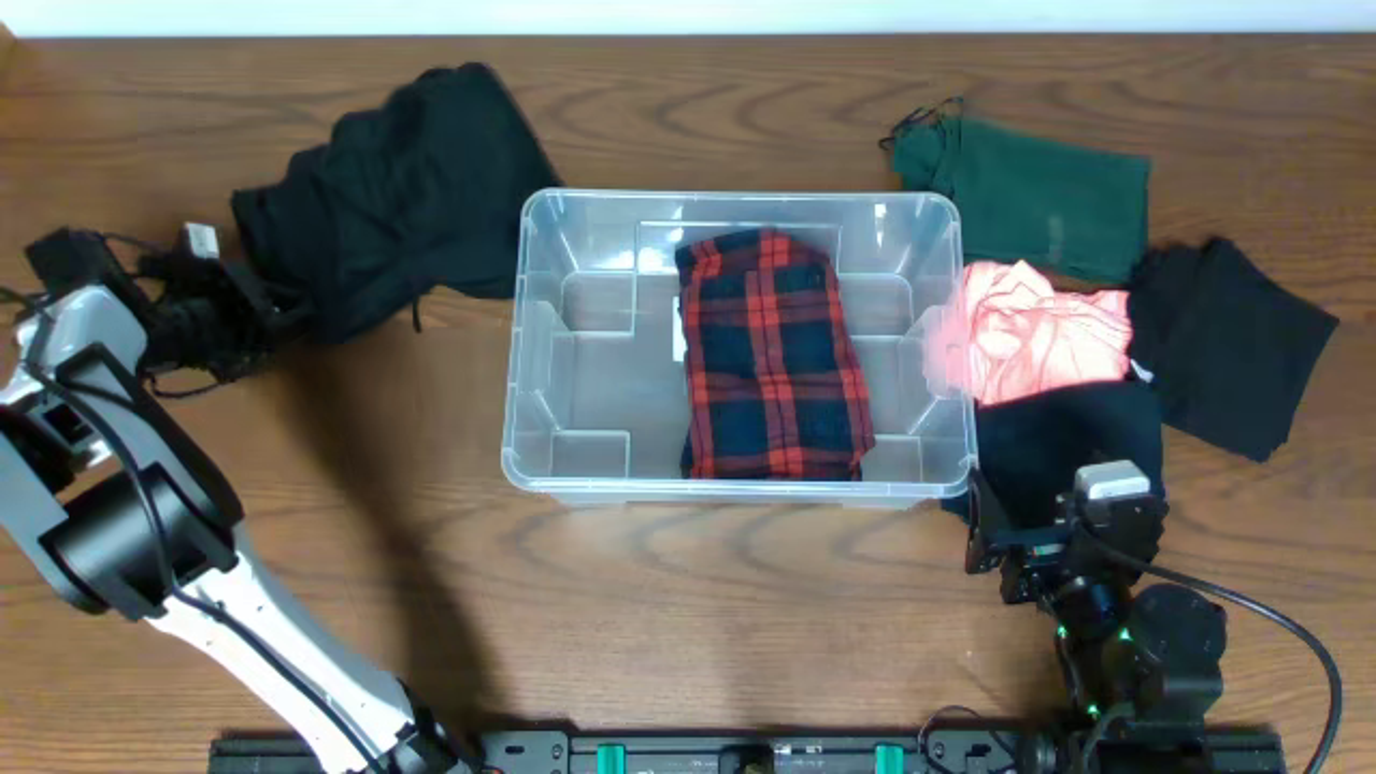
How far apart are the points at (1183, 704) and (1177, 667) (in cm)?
2.6
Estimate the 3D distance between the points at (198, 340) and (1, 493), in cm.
32.4
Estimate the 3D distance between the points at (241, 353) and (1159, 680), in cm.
75.5
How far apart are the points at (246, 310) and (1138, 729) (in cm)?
75.3
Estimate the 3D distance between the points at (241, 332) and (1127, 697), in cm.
74.5
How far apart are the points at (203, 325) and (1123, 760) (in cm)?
76.5
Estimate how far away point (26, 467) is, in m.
0.517
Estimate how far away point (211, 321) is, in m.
0.831
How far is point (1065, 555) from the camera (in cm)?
68.9
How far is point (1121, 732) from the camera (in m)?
0.615
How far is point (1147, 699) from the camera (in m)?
0.585
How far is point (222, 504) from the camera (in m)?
0.552
